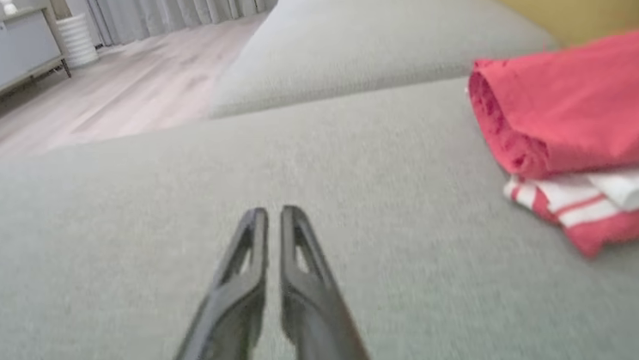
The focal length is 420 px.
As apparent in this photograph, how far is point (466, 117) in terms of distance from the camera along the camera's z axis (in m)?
0.35

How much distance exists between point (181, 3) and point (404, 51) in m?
3.52

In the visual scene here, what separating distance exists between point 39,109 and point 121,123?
905 mm

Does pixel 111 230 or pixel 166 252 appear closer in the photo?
pixel 166 252

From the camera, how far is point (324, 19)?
85.2 centimetres

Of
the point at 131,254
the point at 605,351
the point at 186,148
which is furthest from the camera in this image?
the point at 186,148

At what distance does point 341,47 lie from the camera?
692 mm

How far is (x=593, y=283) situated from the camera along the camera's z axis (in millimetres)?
201

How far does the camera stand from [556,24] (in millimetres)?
693

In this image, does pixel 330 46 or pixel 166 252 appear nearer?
pixel 166 252

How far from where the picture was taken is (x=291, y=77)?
2.146 ft

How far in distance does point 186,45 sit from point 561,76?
3078 mm

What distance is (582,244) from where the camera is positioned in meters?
0.21

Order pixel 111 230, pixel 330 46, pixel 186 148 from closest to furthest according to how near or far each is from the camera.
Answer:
1. pixel 111 230
2. pixel 186 148
3. pixel 330 46

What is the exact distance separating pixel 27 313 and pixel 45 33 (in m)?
3.10

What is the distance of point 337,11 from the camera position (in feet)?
2.96

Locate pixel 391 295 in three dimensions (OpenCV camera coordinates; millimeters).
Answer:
(34, 56, 209)

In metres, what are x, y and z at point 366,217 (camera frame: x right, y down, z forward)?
(0.027, 0.023, 0.257)

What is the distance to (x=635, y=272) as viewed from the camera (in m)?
0.20

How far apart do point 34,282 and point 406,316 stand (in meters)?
0.23

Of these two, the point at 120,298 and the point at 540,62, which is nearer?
the point at 120,298

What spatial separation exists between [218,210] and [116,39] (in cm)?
412.8

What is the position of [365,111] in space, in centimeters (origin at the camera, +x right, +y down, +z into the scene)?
(4.1, -6.4, 40.0)
